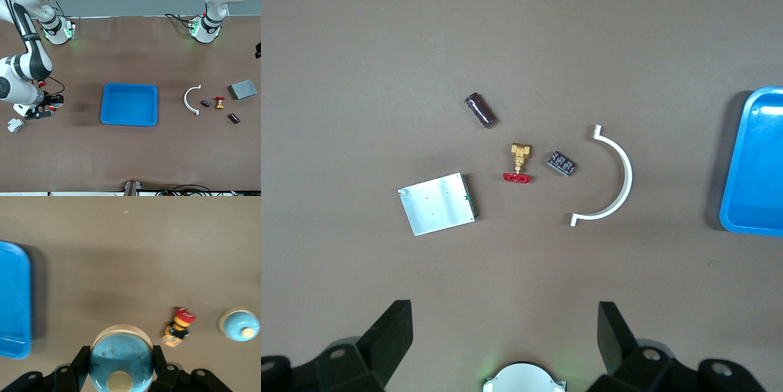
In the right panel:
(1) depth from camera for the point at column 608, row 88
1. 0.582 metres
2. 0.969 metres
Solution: 1. 0.582 metres
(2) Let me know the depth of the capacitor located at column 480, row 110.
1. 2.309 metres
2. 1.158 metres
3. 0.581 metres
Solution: 3. 0.581 metres
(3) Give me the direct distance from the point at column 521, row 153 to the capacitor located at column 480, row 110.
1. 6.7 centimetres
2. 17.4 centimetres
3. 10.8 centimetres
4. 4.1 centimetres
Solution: 3. 10.8 centimetres
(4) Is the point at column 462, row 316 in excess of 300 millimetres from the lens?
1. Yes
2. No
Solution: 1. Yes
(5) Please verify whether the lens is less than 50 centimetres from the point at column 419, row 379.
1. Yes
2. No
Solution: 2. No
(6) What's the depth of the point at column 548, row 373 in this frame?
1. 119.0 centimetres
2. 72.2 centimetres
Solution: 2. 72.2 centimetres
